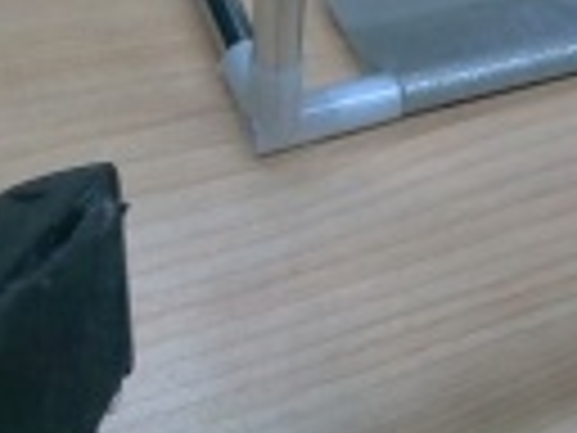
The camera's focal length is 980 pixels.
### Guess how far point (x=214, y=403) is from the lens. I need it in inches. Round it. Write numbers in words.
Seven inches

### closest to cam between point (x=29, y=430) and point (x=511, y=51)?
Point (x=29, y=430)

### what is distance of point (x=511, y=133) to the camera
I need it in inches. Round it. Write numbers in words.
Nine inches

